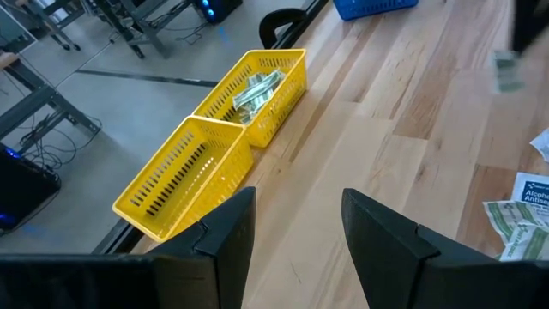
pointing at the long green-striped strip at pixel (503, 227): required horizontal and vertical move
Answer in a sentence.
Move 16.1 centimetres to the right and 6.5 centimetres down to align with the long green-striped strip at pixel (503, 227).
